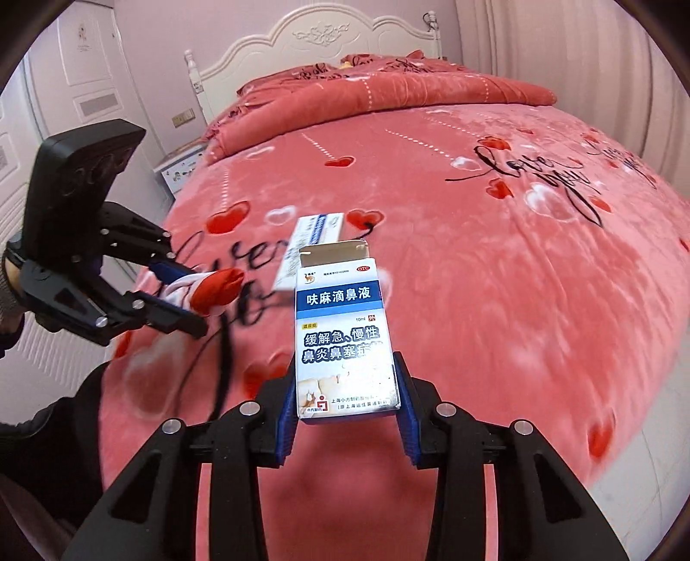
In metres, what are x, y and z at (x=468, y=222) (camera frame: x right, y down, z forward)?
(0.151, -0.086, 0.290)

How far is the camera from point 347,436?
0.165m

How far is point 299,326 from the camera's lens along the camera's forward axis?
0.103 metres

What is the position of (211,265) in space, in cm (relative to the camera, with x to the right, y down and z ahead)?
(-17.6, -3.6, 32.2)

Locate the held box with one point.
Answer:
(317, 240)

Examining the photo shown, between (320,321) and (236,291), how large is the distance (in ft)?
0.194

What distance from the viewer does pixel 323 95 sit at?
25.37 inches

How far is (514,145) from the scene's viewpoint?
0.452 meters

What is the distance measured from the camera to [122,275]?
36.53 inches

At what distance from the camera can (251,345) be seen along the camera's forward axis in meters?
0.233

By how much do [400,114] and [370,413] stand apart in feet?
2.849

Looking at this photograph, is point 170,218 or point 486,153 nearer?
point 486,153

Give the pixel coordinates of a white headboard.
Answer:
[319, 39]

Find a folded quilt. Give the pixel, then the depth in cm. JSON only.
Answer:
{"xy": [388, 99], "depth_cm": 69.6}

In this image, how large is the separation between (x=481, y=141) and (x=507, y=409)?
1.855ft

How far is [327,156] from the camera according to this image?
50.0 centimetres

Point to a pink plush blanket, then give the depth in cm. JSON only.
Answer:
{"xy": [495, 302], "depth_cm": 21.2}

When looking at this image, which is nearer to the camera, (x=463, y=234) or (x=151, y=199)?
(x=463, y=234)

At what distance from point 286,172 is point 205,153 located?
2.315 feet

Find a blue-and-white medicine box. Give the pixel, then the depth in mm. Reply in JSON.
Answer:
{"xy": [340, 327], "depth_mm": 101}

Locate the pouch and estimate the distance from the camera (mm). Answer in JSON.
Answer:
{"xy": [211, 291], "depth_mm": 130}

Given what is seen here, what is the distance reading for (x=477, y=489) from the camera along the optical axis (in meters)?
0.045

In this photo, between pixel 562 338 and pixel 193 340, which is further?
pixel 193 340
